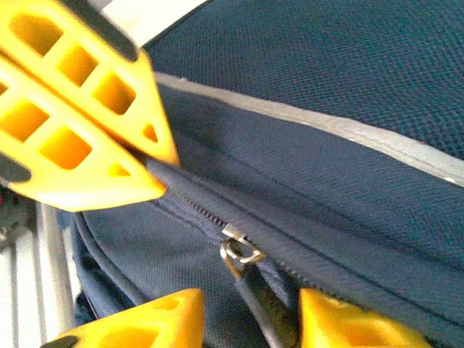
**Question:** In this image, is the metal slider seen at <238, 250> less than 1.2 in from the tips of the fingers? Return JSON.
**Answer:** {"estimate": true}

